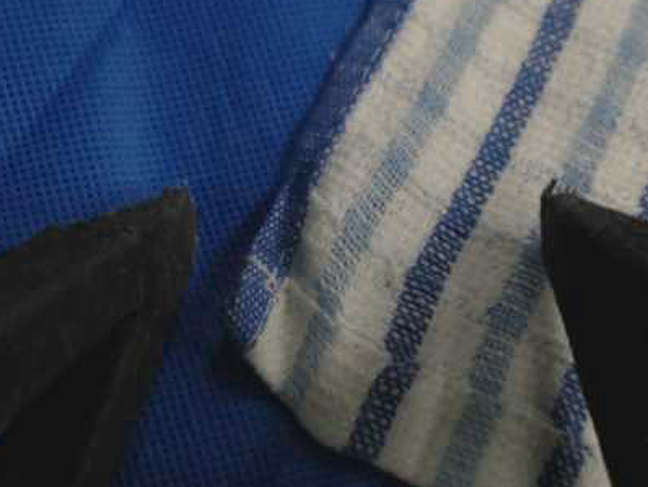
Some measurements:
Compute the norm of the vector from the surface at x=373, y=333 to the surface at x=61, y=67. Measure in cm. Format: JSON
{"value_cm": 6.2}
In this picture, how far from the camera is the surface at x=373, y=333? Measure in cm. Format: JSON
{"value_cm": 15.5}
Looking at this photo, what's the depth of the surface at x=65, y=126? Measure in cm. Format: JSON
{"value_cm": 15.5}
